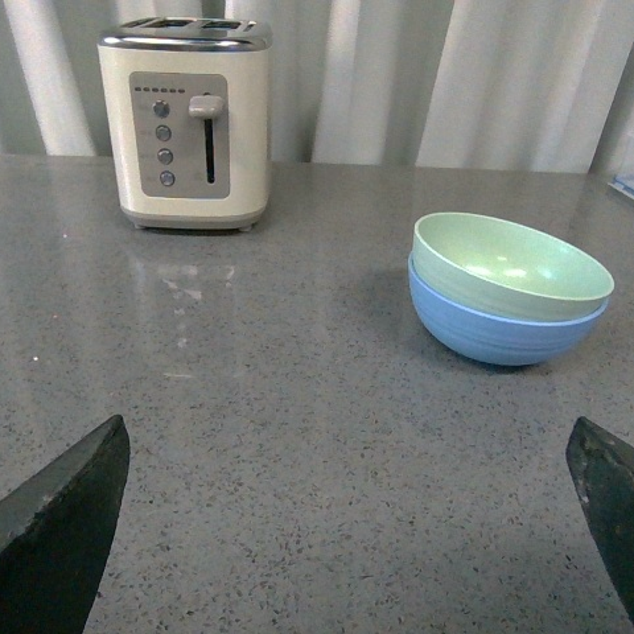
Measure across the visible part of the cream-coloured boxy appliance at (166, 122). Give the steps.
Actual size ≈ 14.6 cm
Endpoints: (109, 122), (269, 123)
Size in the image = √((269 − 109)² + (123 − 122)²) = 160 px
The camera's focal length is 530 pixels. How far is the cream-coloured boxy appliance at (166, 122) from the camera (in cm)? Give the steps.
Depth = focal length × actual size ÷ size in the image = 530 × 14.6 ÷ 160 = 48.4 cm
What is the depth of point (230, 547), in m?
0.244
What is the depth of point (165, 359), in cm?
36.4
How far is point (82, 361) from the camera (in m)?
0.359
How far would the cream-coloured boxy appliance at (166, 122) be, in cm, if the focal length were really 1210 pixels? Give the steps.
Depth = focal length × actual size ÷ size in the image = 1210 × 14.6 ÷ 160 = 110.4 cm
